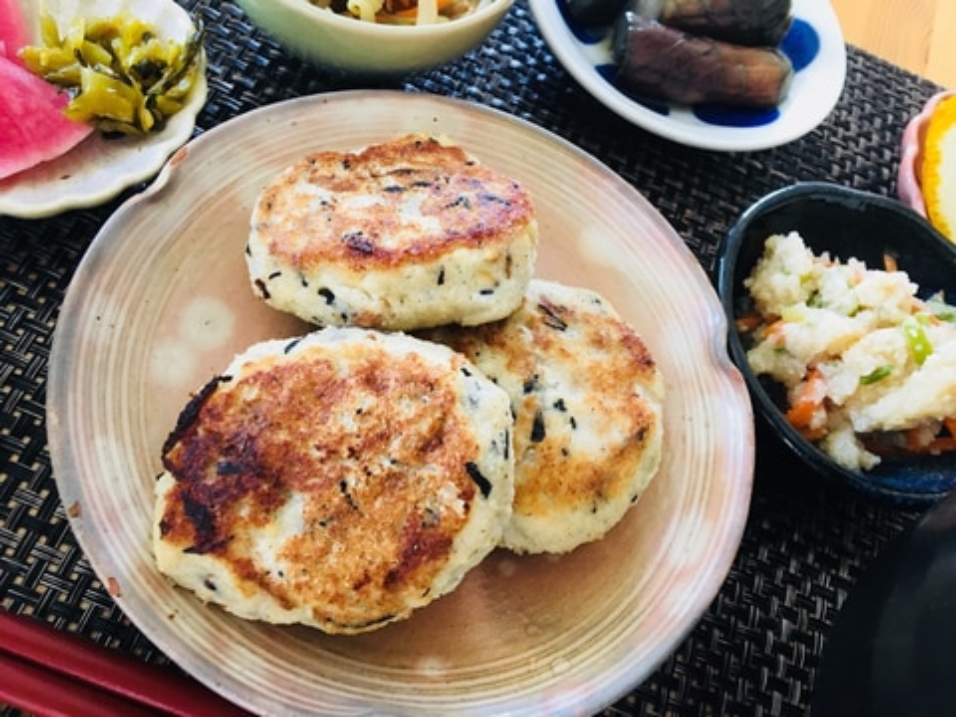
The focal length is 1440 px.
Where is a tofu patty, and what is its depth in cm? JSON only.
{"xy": [333, 480], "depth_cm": 31.6}
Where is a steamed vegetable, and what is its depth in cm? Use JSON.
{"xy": [696, 66], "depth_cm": 43.9}
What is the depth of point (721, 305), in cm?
38.4
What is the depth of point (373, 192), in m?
0.356
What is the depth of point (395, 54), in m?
0.390
